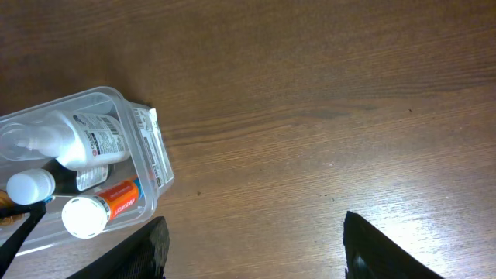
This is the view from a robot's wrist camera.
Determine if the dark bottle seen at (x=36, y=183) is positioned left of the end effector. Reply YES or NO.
YES
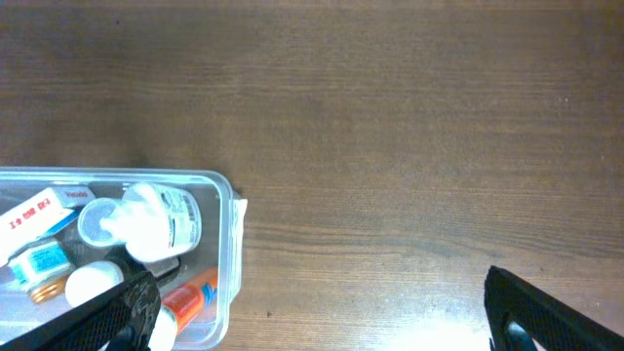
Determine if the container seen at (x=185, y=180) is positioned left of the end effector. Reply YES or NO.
YES
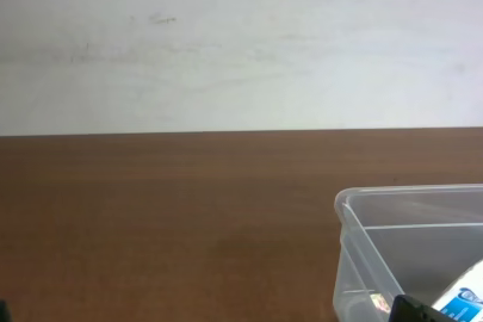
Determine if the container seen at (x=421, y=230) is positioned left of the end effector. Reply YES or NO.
NO
